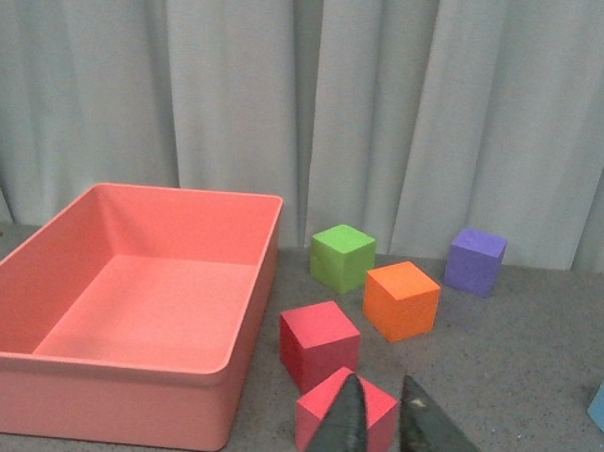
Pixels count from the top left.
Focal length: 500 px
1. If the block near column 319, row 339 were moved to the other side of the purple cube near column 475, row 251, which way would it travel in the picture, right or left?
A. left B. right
B.
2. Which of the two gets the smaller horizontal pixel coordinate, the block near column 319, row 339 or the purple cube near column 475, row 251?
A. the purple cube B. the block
B.
